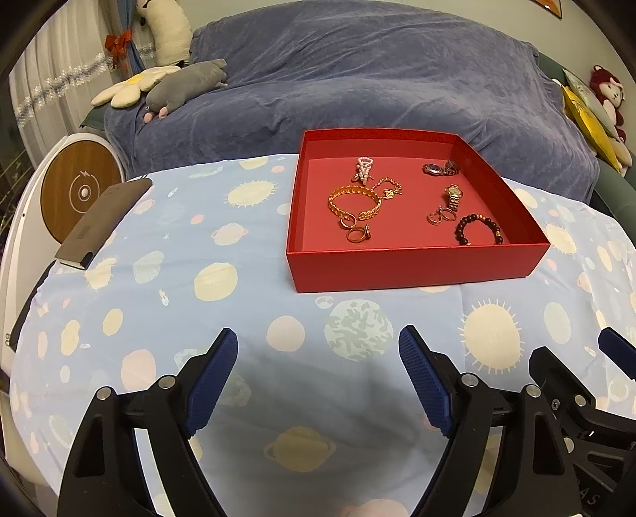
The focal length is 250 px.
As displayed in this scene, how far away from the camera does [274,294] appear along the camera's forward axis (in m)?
0.205

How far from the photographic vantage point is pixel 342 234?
0.245 meters

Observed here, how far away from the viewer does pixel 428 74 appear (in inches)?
29.13

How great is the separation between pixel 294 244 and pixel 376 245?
0.272 ft

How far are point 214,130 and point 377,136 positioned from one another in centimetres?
67.4

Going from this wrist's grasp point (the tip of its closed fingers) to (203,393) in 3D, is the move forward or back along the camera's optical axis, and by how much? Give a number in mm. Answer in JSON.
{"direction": "back", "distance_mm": 62}

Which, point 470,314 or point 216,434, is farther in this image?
point 470,314

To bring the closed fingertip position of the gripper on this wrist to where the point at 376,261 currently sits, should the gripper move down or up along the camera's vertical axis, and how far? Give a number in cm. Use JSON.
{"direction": "up", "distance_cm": 3.9}

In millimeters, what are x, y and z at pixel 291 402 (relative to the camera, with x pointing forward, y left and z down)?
(149, 19, 92)

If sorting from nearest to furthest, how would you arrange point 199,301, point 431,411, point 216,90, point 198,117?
point 431,411 < point 199,301 < point 198,117 < point 216,90

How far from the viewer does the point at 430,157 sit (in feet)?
1.092

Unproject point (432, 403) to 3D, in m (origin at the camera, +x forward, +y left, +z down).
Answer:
(0.070, -0.039, 0.047)

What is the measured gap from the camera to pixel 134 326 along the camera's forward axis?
0.619 feet

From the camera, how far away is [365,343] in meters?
0.174

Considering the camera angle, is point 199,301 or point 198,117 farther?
point 198,117

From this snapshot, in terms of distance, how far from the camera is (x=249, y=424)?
0.139 meters

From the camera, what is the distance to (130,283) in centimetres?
22.2

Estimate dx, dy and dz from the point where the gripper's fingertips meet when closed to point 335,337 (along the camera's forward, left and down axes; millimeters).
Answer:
(48, -12, 17)

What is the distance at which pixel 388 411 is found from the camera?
0.141 m

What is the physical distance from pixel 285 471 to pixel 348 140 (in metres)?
0.383

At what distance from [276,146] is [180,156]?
402 mm

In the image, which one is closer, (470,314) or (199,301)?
(470,314)

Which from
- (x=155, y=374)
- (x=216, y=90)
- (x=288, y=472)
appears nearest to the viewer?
(x=288, y=472)

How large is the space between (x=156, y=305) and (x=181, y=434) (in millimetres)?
200

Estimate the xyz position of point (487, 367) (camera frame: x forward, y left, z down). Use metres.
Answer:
(0.148, -0.132, 0.079)

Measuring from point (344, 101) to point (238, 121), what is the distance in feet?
1.169

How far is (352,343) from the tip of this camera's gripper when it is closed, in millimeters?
55
